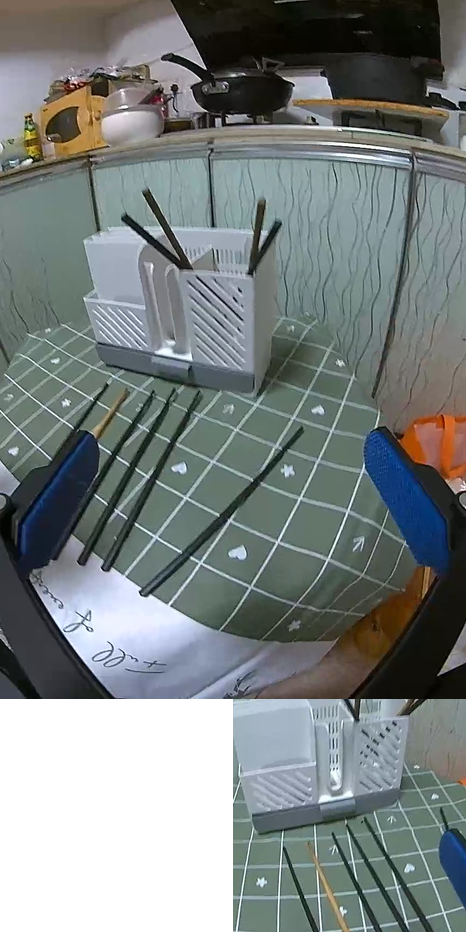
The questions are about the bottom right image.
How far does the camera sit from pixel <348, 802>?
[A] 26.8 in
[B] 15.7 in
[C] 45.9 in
[B]
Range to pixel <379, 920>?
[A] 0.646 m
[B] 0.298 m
[B]
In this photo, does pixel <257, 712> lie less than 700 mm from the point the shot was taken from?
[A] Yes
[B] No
[A]
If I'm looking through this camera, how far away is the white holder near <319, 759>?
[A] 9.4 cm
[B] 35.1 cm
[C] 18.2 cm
[B]
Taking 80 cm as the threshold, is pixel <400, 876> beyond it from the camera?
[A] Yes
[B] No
[B]
